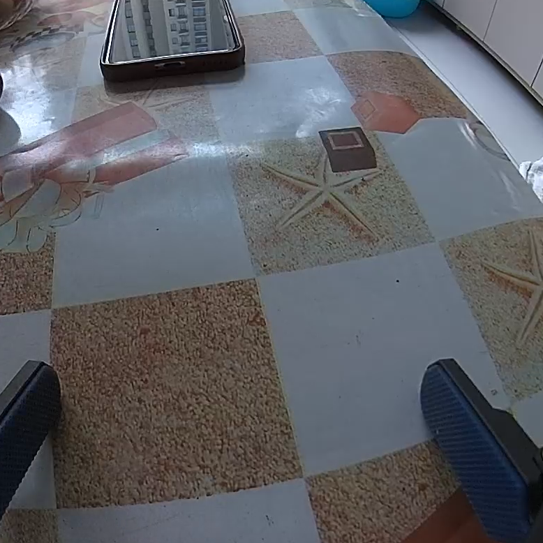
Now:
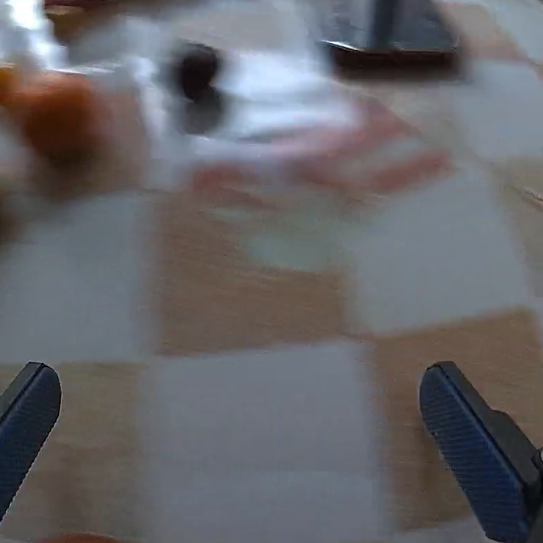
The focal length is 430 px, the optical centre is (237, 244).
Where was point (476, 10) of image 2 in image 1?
[284, 18]
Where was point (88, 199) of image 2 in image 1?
out of view
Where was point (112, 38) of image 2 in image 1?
out of view
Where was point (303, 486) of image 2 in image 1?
out of view
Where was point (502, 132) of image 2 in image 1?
[264, 120]
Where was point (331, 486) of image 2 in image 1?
hidden
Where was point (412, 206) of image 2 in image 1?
[135, 192]
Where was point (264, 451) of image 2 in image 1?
out of view
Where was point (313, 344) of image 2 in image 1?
[15, 314]
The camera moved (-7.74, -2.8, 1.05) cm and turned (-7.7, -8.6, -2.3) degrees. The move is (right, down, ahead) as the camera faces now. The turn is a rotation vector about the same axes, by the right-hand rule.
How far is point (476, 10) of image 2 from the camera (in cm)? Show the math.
Same point in image 1: (284, 18)
Lens distortion: too large to triangulate
Depth by eye ≈ 20.7 cm
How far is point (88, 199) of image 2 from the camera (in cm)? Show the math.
Same point in image 1: out of view, so can't triangulate
Depth by eye ≈ 16.2 cm
